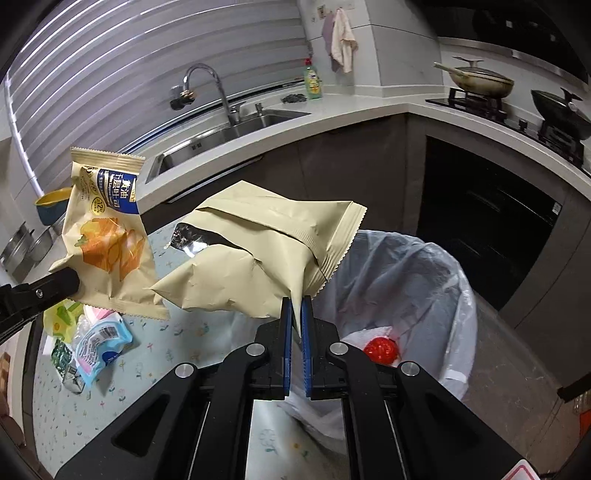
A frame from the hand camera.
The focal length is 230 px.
| the plain beige bag at x=258, y=258 range from camera | 131 millimeters |
| lined bin position in the image | x=424, y=280 |
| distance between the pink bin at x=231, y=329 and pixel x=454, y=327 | not in the image |
| spatial distance pixel x=215, y=229 to pixel x=346, y=386 | 118 millimeters |
